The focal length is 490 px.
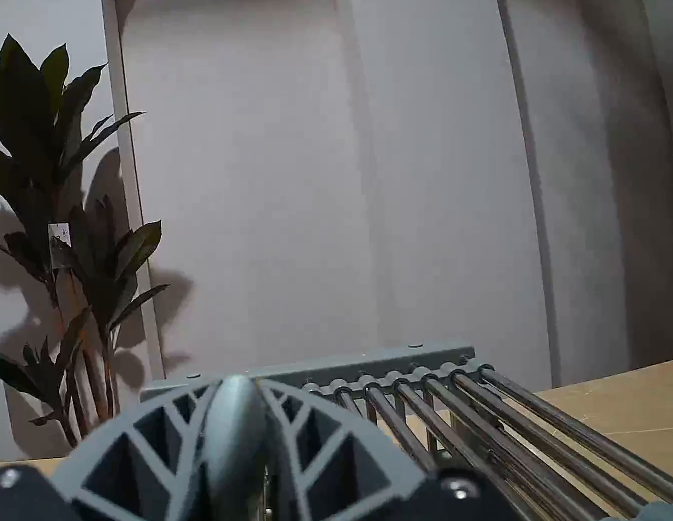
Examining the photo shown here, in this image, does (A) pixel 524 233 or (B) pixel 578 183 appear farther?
(B) pixel 578 183

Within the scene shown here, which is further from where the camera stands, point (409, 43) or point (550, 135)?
point (550, 135)

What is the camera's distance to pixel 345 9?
63.39 inches

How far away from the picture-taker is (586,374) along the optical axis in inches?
75.57

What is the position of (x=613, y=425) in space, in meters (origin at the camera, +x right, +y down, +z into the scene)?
(0.209, 0.122, 0.369)

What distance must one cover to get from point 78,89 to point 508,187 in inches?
52.96

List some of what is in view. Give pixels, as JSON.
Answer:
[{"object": "knife", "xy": [233, 441]}]

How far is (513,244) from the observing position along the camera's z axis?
65.26 inches

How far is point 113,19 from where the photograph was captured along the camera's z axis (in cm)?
151.9

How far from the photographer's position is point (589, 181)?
190.1cm

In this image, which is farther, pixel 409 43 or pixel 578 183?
pixel 578 183

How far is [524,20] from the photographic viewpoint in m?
1.846

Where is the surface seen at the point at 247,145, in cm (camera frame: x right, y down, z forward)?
(-29.7, -40.6, 167.7)

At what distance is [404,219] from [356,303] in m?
0.356

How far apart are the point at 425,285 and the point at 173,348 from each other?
2.906 feet

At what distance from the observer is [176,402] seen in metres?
0.105

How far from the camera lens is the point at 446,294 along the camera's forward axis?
163.1cm

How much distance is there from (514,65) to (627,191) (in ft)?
2.138
